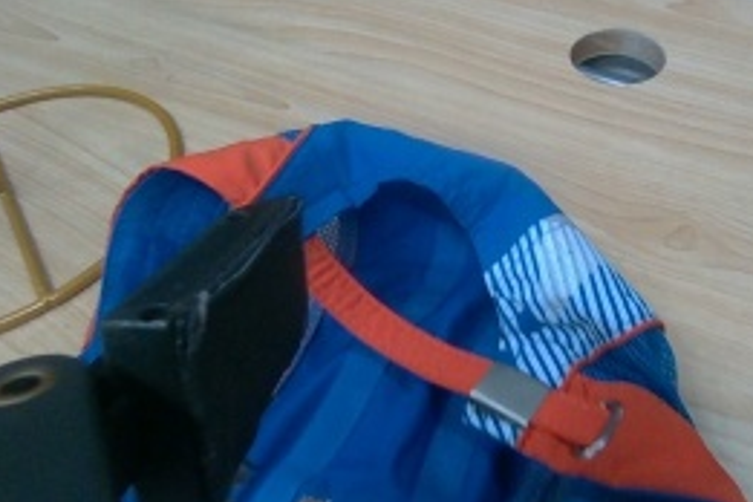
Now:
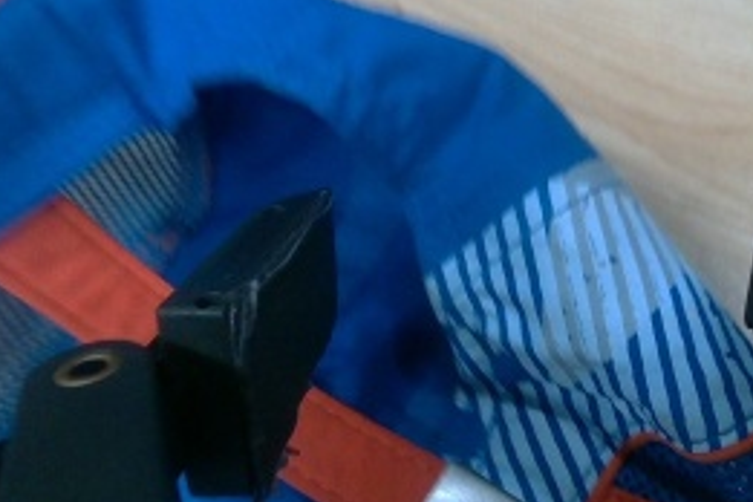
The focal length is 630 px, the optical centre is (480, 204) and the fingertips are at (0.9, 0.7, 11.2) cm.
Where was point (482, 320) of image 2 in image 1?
[512, 291]
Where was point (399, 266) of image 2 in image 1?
[472, 270]
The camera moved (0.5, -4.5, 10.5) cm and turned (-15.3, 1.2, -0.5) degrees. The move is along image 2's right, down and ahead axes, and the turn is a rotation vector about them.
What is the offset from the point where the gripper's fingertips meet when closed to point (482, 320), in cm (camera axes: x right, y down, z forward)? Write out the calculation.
In image 1: (512, 291)
Lens distortion: small
Without the rotation = (512, 291) rotated by (15.3, -1.2, 0.5) degrees = (499, 122)
Shift in y = 122 - 320 = -198 px
Pixels from centre = 122 - 204 = -82 px
Depth = (focal length * move down - pixels from centre * move ahead) / shift = (630 * (-4.5) - (-82) * 10.5) / (-198) = (-2835 - (-861)) / (-198) = -1974 / (-198) = 10.0 cm
Right of the camera = (x - centre x) * depth / focal length = (482 - 480) * 10.0 / 630 = 0.0 cm
Down from the camera = (y - centre y) * depth / focal length = (320 - 204) * 10.0 / 630 = 1.8 cm
From the fingertips = (right, down, depth) - fingertips = (0.0, 1.8, 10.0) - (0.9, 0.7, 11.2) = (-0.9, 1.1, -1.2) cm
Is that point where the fingertips would close? yes
